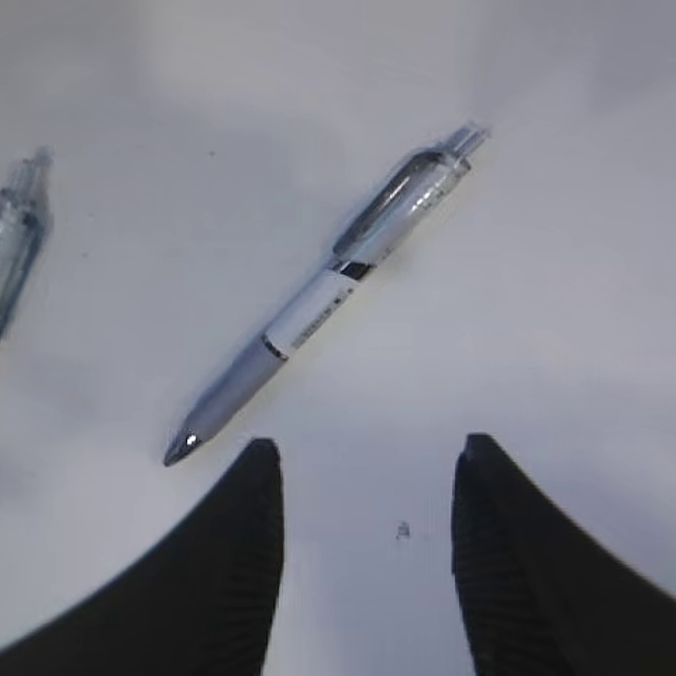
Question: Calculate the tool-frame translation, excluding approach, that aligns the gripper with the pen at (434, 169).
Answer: It's 0.9 inches right and 1.0 inches up.

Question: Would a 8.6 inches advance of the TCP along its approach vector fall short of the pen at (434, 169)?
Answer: No

